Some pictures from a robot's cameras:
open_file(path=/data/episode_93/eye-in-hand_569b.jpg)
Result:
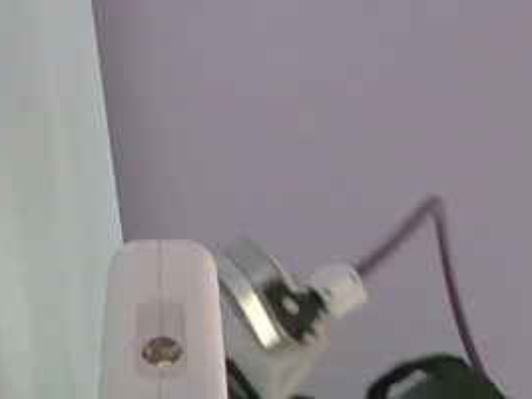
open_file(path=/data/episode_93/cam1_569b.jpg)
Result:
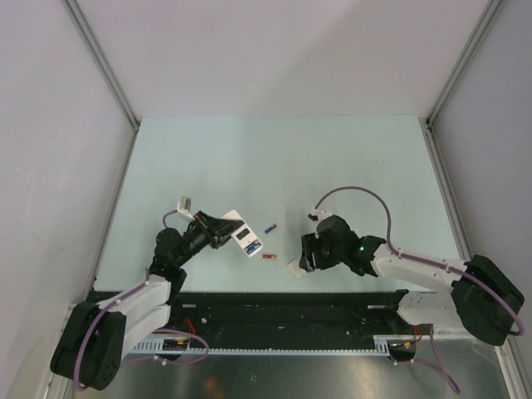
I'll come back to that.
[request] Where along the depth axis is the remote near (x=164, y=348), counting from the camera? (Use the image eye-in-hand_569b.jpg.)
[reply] The remote near (x=164, y=348) has a depth from the camera of 107 mm.
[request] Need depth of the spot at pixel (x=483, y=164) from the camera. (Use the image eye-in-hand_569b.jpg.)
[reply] Along the camera's viewing axis, the spot at pixel (x=483, y=164) is 837 mm out.
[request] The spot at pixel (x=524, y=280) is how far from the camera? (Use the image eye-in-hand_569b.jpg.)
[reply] The spot at pixel (x=524, y=280) sits 826 mm from the camera.
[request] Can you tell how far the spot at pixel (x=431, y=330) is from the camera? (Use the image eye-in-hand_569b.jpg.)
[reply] The z-distance from the camera to the spot at pixel (x=431, y=330) is 830 mm.
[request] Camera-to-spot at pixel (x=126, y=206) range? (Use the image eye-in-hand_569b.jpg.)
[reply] Measured from the camera, the spot at pixel (x=126, y=206) is 864 mm away.
